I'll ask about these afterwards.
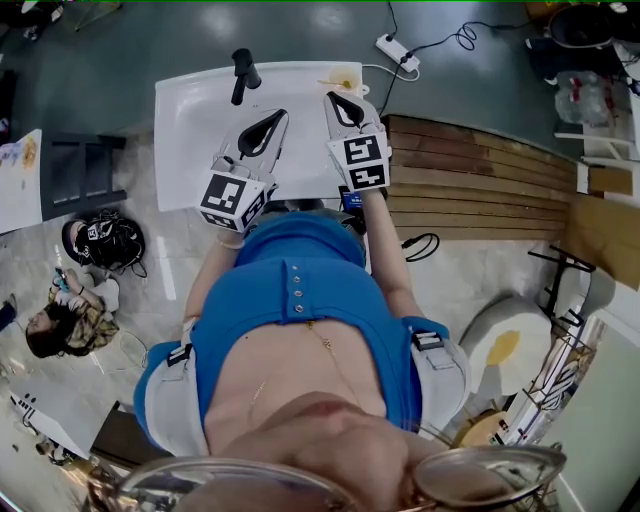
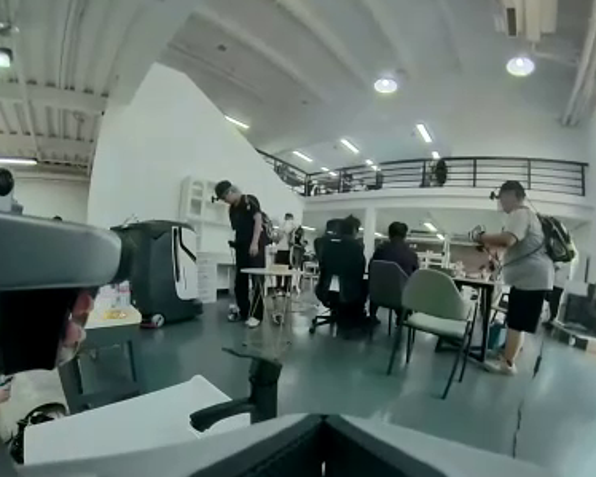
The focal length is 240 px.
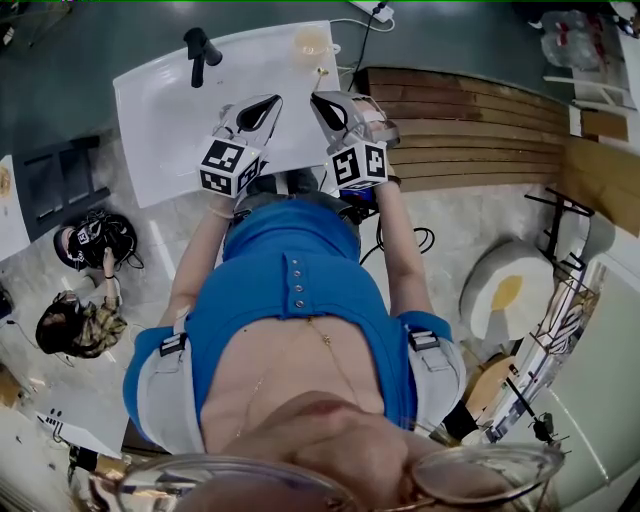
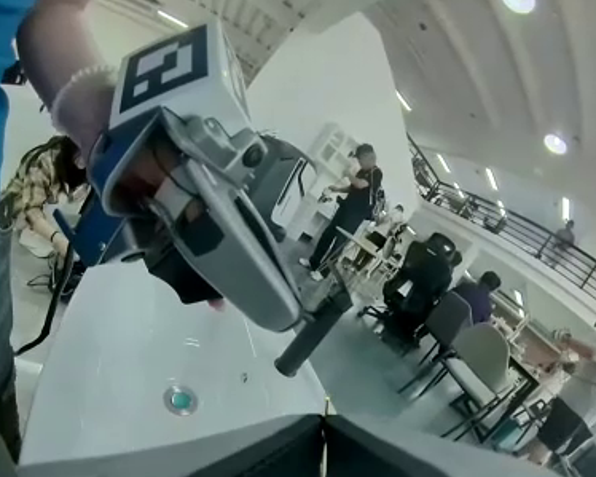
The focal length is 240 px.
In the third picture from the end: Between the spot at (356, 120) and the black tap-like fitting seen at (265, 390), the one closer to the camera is the black tap-like fitting seen at (265, 390).
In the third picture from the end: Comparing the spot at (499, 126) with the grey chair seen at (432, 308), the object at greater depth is the spot at (499, 126).
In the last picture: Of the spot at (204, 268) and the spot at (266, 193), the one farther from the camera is the spot at (266, 193).
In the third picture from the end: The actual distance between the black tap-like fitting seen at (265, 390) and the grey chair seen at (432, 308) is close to 130 cm.
